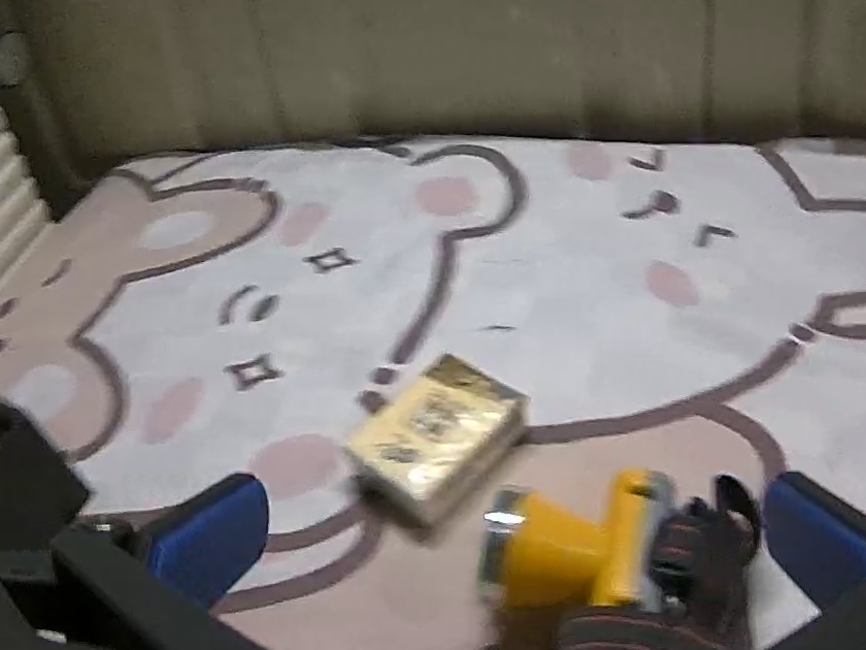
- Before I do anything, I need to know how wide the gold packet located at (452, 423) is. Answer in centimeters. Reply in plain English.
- Just about 7.5 cm.
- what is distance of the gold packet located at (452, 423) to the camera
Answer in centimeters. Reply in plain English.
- I'd say 34.8 cm.
